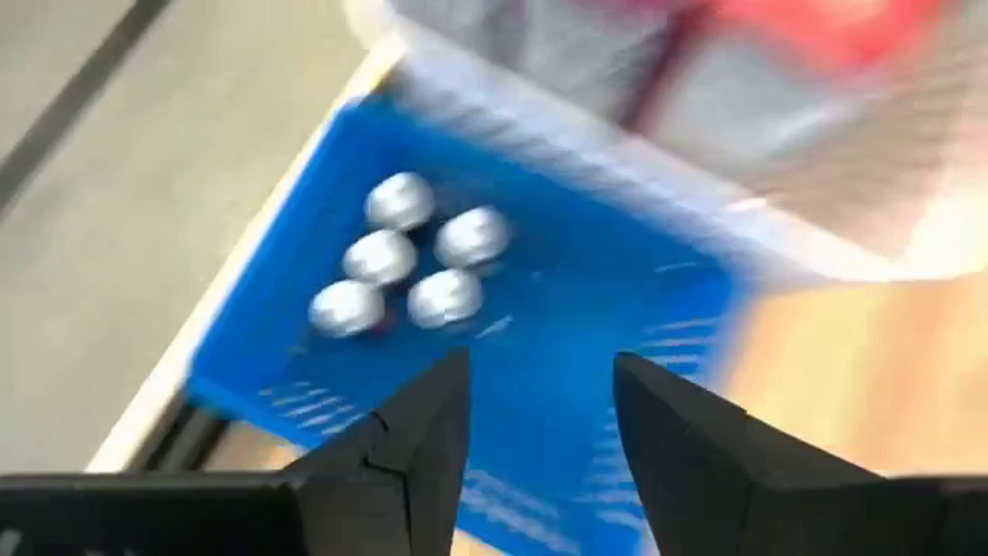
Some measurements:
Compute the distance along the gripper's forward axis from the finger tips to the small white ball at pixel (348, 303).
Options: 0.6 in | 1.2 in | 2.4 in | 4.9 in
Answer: 2.4 in
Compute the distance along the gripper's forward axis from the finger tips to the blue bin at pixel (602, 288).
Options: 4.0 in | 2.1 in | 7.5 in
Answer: 4.0 in
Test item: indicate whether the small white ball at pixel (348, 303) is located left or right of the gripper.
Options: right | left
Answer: left
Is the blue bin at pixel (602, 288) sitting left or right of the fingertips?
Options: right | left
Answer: right
